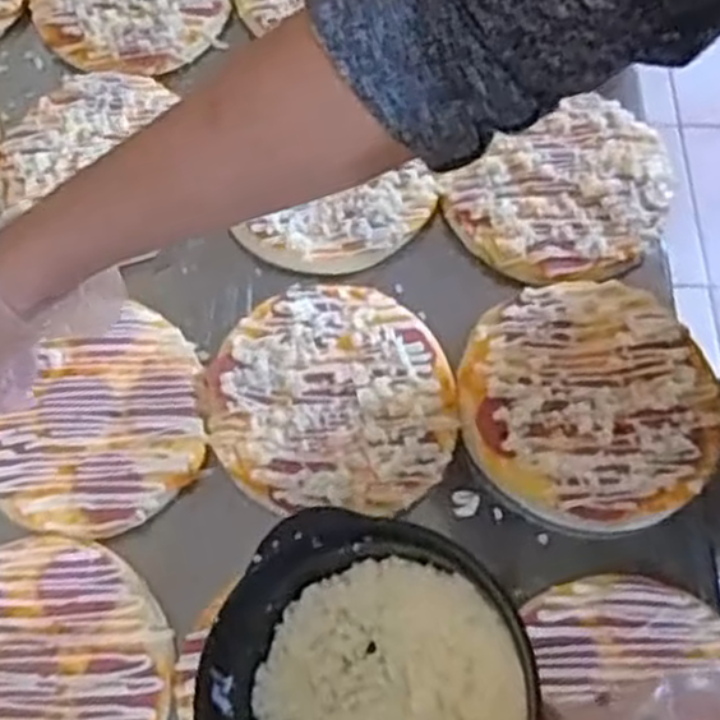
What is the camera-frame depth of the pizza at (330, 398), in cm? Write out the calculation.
Edge pixels: (203, 401), (458, 403)
True size across the line of sight ≈ 15.4 cm
Size in pixels = √((458 - 203)² + (403 - 401)²) = 255 px
Focal length ≈ 970 px
Distance from the camera = focal length × true size / size in pixels = 970 × 15.4 / 255 = 58.6 cm
